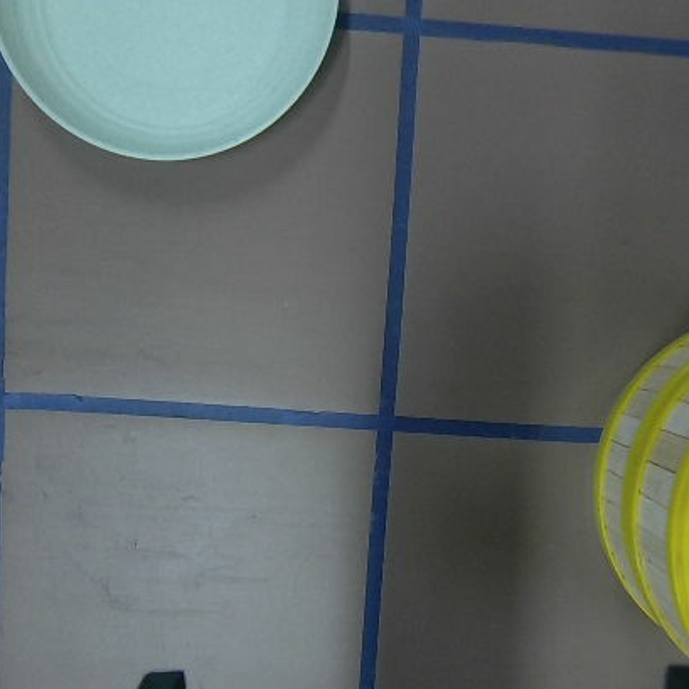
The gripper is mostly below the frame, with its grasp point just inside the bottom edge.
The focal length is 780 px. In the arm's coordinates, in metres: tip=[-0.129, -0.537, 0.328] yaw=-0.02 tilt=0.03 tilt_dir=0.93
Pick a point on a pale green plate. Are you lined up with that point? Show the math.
Pale green plate: pixel (155, 80)
Spot straight below the gripper: (371, 455)
Offset right in the image ≈ -0.127 m
Offset up in the image ≈ 0.227 m
Image right, in the arm's axes = (cos(yaw), sin(yaw)) = (cos(-0.02), sin(-0.02)) = (1.000, -0.020)
Image up, in the arm's axes = (-sin(yaw), cos(yaw)) = (0.020, 1.000)
Move = offset right × image right + offset up × image up = -0.127 × (1.000, -0.020) + 0.227 × (0.020, 1.000) = (-0.122, 0.230) m
Goal = tip + move = (-0.129, -0.537) + (-0.122, 0.230) = (-0.251, -0.307) m
Distance to move = √((-0.122)² + 0.230²) = 0.260 m
Lined up (within 0.02 m)? 0.260 ≥ 0.02, so no
